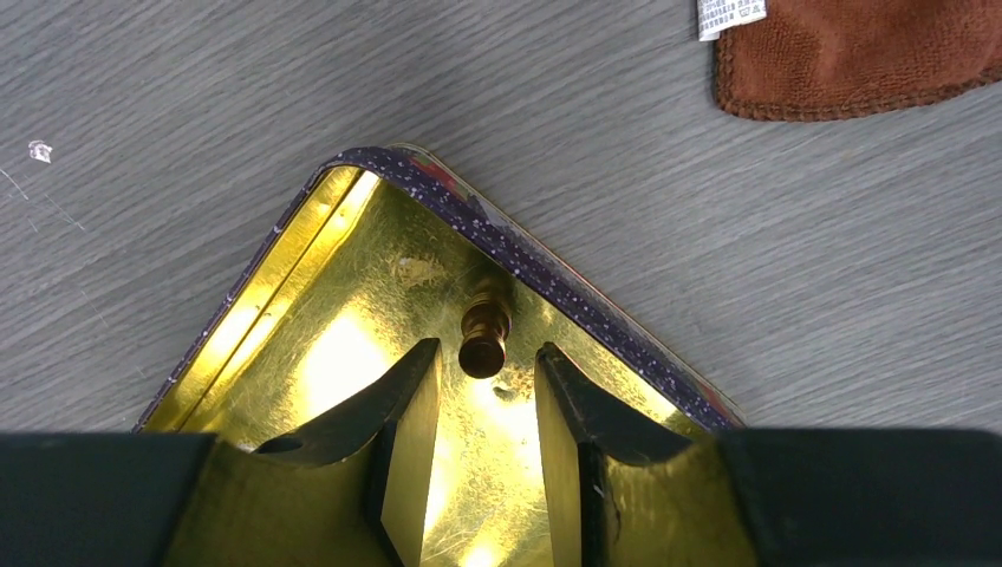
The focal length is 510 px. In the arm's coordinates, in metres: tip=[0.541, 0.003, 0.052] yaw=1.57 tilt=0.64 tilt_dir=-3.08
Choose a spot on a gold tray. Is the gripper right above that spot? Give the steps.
Gold tray: pixel (356, 286)
Where the gripper would land: (484, 351)
Offset right in the picture ≈ -0.046 m
Offset up in the picture ≈ 0.012 m
Picture right, in the arm's axes = (cos(yaw), sin(yaw)) = (cos(1.57), sin(1.57)) = (0.001, 1.000)
Picture up, in the arm's axes = (-sin(yaw), cos(yaw)) = (-1.000, 0.001)
Move = offset right × picture right + offset up × picture up = -0.046 × (0.001, 1.000) + 0.012 × (-1.000, 0.001) = (-0.012, -0.046) m
New position = tip + move = (0.541, 0.003) + (-0.012, -0.046) = (0.529, -0.043) m
Length of the move = √((-0.012)² + (-0.046)²) = 0.048 m
Lined up (within 0.02 m)? 0.048 ≥ 0.02, so no
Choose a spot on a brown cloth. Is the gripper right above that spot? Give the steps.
Brown cloth: pixel (840, 59)
Where the gripper would land: (484, 351)
Offset right in the picture ≈ 0.103 m
Offset up in the picture ≈ 0.083 m
Picture right, in the arm's axes = (cos(yaw), sin(yaw)) = (cos(1.57), sin(1.57)) = (0.001, 1.000)
Picture up, in the arm's axes = (-sin(yaw), cos(yaw)) = (-1.000, 0.001)
Move = offset right × picture right + offset up × picture up = 0.103 × (0.001, 1.000) + 0.083 × (-1.000, 0.001) = (-0.083, 0.103) m
New position = tip + move = (0.541, 0.003) + (-0.083, 0.103) = (0.458, 0.106) m
Length of the move = √((-0.083)² + 0.103²) = 0.132 m
Lined up (within 0.02 m)? 0.132 ≥ 0.02, so no
